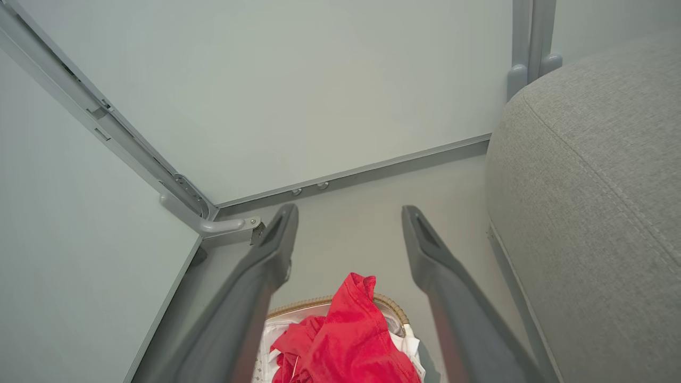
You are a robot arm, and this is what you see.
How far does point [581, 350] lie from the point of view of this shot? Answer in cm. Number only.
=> 21.0
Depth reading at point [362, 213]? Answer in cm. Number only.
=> 70.8
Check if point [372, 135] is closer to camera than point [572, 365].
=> No.
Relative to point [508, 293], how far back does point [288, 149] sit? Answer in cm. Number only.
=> 28.2
